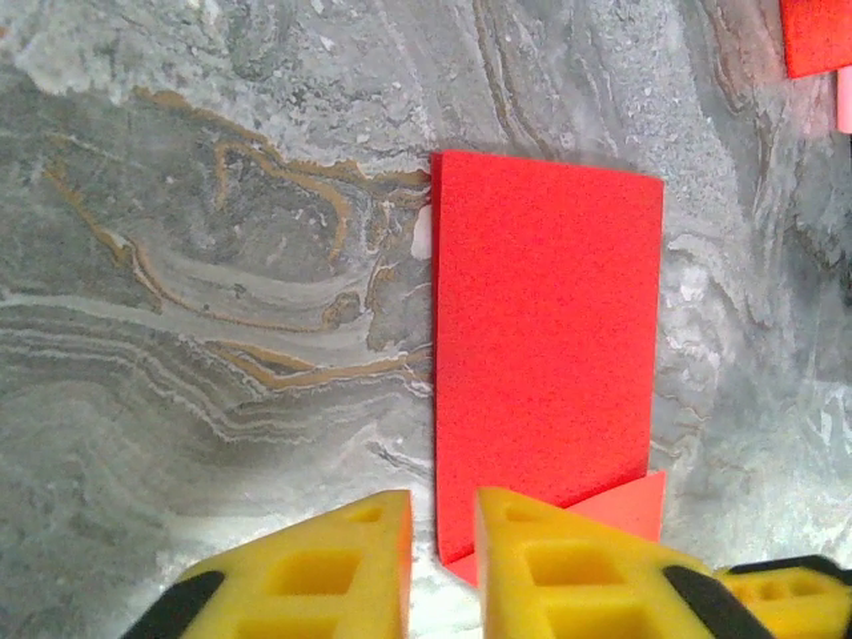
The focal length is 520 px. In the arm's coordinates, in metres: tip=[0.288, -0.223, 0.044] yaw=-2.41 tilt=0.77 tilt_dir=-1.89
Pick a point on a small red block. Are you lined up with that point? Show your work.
Small red block: at (816, 32)
Spot straight below the gripper: (350, 467)
Error right in the picture ~ 0.233 m
Error up in the picture ~ 0.151 m
Picture right, in the arm's axes = (cos(yaw), sin(yaw)) = (cos(-2.41), sin(-2.41)) = (-0.744, -0.668)
Picture up, in the arm's axes = (-sin(yaw), cos(yaw)) = (0.668, -0.744)
Move = error right * picture right + error up * picture up = 0.233 * (-0.744, -0.668) + 0.151 * (0.668, -0.744) = (-0.072, -0.268) m
Goal = tip + move = (0.288, -0.223) + (-0.072, -0.268) = (0.216, -0.491) m
Length of the move = sqrt((-0.072)**2 + (-0.268)**2) = 0.278 m
Lined up (within 0.02 m)? 0.278 >= 0.02, so no
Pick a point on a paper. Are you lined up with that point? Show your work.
Paper: at (545, 345)
Spot straight below the gripper: (350, 467)
Error right in the picture ~ 0.063 m
Error up in the picture ~ 0.022 m
Picture right, in the arm's axes = (cos(yaw), sin(yaw)) = (cos(-2.41), sin(-2.41)) = (-0.744, -0.668)
Picture up, in the arm's axes = (-sin(yaw), cos(yaw)) = (0.668, -0.744)
Move = error right * picture right + error up * picture up = 0.063 * (-0.744, -0.668) + 0.022 * (0.668, -0.744) = (-0.032, -0.058) m
Goal = tip + move = (0.288, -0.223) + (-0.032, -0.058) = (0.256, -0.281) m
Length of the move = sqrt((-0.032)**2 + (-0.058)**2) = 0.066 m
Lined up (within 0.02 m)? 0.066 >= 0.02, so no
